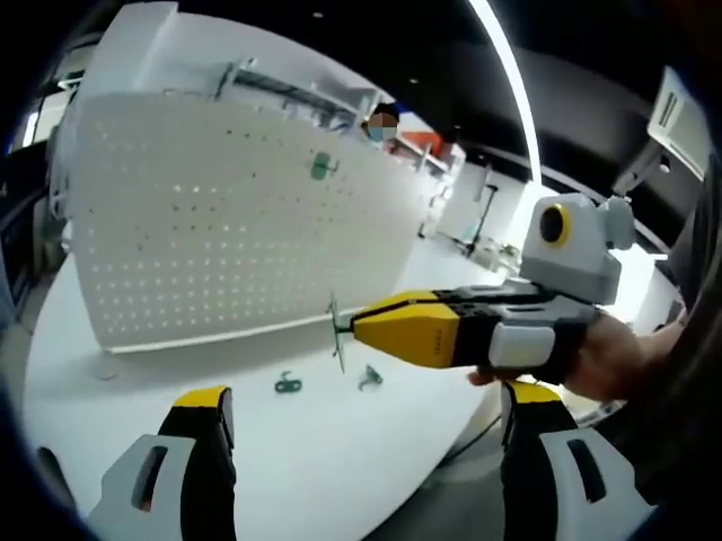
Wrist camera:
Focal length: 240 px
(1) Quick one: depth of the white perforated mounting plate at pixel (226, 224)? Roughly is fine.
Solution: approximately 11 in
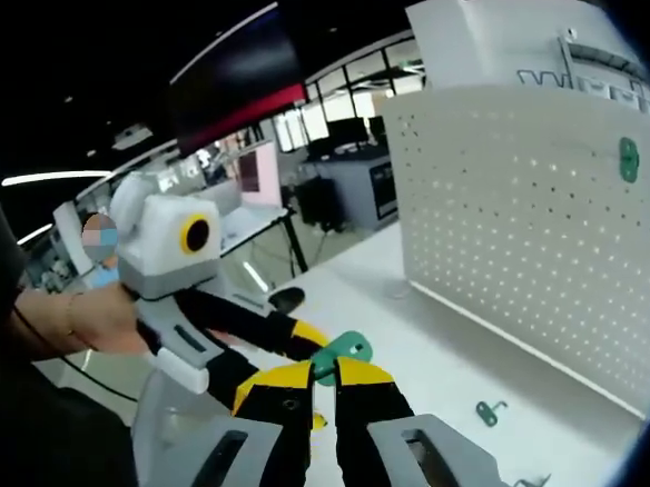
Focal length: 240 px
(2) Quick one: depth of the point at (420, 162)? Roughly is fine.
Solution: approximately 13 in
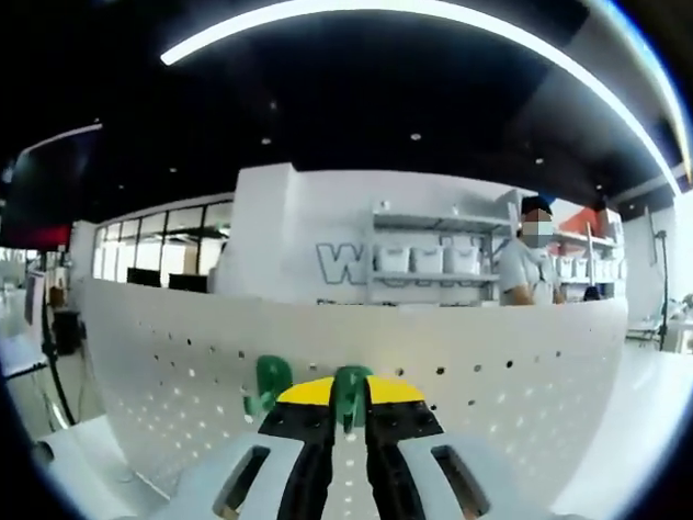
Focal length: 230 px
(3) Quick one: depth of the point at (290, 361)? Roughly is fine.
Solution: approximately 5 in
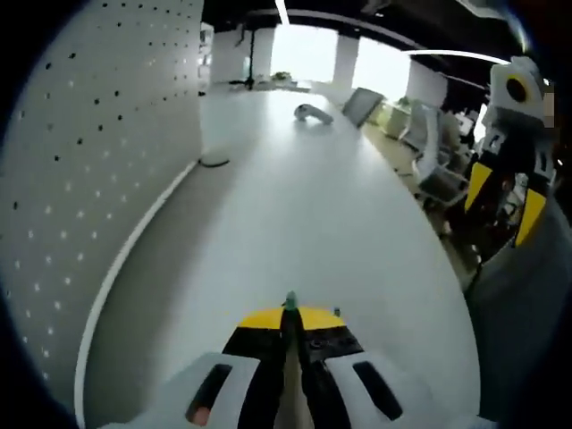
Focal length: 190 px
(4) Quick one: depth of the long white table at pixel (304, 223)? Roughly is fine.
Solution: approximately 8 in
